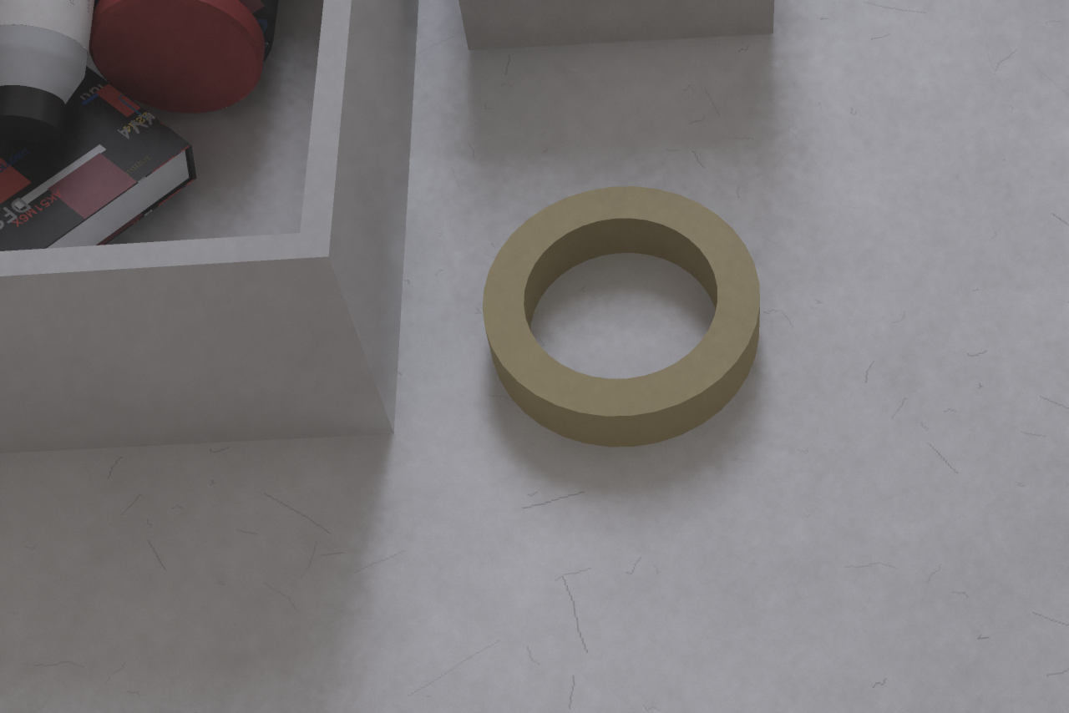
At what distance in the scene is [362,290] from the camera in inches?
22.28

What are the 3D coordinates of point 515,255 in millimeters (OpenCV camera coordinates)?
(-8, -40, 624)

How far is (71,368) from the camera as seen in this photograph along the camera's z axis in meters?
0.573

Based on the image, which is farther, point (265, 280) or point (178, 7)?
point (178, 7)

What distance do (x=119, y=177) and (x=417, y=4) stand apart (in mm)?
173

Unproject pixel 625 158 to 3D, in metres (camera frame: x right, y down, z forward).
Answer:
(0.039, -0.086, 0.676)

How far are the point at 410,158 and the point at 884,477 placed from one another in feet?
0.828

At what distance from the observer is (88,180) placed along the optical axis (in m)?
0.647

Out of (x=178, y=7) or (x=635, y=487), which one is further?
(x=178, y=7)

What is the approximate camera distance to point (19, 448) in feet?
2.051

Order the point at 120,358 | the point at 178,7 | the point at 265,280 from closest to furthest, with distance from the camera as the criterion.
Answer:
the point at 265,280 < the point at 120,358 < the point at 178,7

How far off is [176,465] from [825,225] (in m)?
0.282

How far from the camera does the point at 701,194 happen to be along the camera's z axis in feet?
2.169

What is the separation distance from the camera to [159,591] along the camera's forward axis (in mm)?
588

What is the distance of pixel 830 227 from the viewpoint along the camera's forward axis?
64.5 centimetres

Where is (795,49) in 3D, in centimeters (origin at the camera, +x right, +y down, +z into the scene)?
(11.7, -13.8, 69.9)

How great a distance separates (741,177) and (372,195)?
165mm

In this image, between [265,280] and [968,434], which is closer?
[265,280]

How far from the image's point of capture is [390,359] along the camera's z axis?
615 millimetres

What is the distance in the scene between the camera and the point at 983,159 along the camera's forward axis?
2.151 feet

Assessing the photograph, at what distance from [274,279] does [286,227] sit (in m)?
0.151

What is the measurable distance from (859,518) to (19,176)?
0.367 meters

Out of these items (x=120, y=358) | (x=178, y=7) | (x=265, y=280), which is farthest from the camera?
(x=178, y=7)
